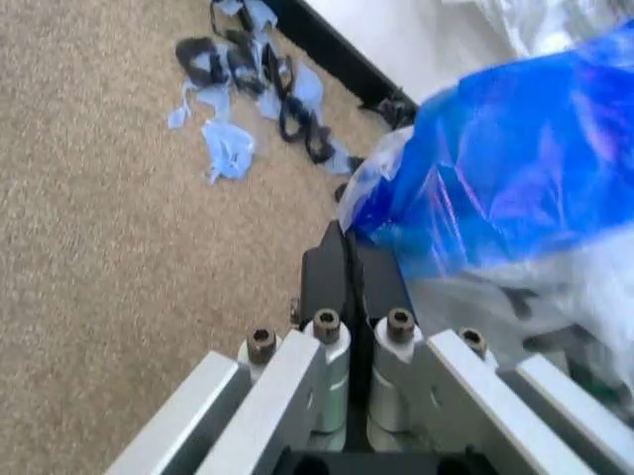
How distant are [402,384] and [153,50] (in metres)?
0.38

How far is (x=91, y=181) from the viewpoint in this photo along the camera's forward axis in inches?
11.21

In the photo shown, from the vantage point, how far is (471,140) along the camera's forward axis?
0.12 metres

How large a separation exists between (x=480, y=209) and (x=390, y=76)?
1.391 feet

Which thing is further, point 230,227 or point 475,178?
point 230,227

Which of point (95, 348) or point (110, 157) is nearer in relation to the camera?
point (95, 348)

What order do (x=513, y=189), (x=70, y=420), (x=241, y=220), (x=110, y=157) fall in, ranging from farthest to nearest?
(x=241, y=220)
(x=110, y=157)
(x=70, y=420)
(x=513, y=189)

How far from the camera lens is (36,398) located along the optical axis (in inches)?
9.04

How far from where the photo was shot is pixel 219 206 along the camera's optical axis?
345 millimetres

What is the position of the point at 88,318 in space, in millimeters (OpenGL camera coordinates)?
(-184, -49, -258)

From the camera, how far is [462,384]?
0.07 m

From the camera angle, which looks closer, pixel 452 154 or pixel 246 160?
pixel 452 154

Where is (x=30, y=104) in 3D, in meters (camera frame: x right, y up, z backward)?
(-0.246, 0.086, -0.274)

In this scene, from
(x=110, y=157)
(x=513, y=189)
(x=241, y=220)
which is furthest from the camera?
(x=241, y=220)

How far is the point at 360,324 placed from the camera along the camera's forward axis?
0.325 feet

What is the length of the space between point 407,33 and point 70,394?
0.48 m

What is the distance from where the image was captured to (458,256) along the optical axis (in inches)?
4.59

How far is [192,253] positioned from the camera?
0.32 metres

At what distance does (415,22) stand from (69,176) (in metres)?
0.42

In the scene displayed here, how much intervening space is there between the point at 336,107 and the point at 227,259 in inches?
10.02

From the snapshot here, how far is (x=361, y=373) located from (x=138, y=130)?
313 mm

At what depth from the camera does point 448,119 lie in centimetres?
12.2

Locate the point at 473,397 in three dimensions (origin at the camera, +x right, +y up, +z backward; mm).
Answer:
(31, -24, -64)
